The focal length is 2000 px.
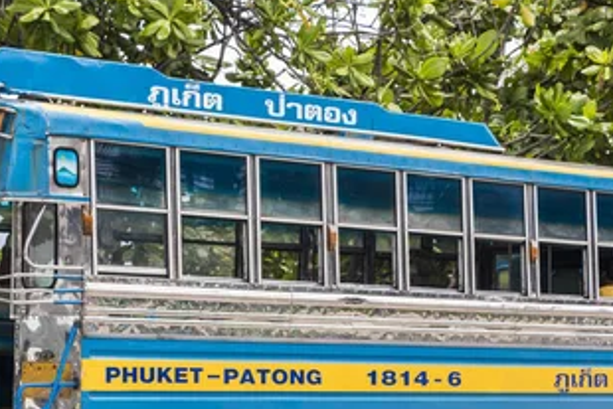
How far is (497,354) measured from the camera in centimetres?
1465

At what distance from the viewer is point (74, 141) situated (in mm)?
12035

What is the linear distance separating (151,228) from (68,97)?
955mm

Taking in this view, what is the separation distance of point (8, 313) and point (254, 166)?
72.6 inches

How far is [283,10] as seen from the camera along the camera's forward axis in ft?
53.8

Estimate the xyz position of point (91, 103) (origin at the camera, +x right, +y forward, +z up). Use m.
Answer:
(-1.34, 12.49, 0.63)

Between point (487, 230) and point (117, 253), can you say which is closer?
point (117, 253)

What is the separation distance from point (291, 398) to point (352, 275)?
102 centimetres

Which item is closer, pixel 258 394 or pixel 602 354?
pixel 258 394

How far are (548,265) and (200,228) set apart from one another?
3.46 m

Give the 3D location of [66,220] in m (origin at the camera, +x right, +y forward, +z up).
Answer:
(-1.44, 11.99, -0.09)

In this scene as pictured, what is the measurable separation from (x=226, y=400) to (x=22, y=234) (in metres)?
1.72

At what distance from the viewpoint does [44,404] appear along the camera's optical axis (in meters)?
11.9

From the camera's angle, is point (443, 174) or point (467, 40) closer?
point (443, 174)

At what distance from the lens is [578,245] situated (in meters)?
15.4

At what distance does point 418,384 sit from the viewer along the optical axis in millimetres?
14045

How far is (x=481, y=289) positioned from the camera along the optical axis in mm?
14543

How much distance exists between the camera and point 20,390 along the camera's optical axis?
39.3 ft

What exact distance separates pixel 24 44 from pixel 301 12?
2.49 metres

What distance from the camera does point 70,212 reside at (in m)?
12.0

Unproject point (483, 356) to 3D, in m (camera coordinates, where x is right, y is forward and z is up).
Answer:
(1.28, 14.54, -1.10)
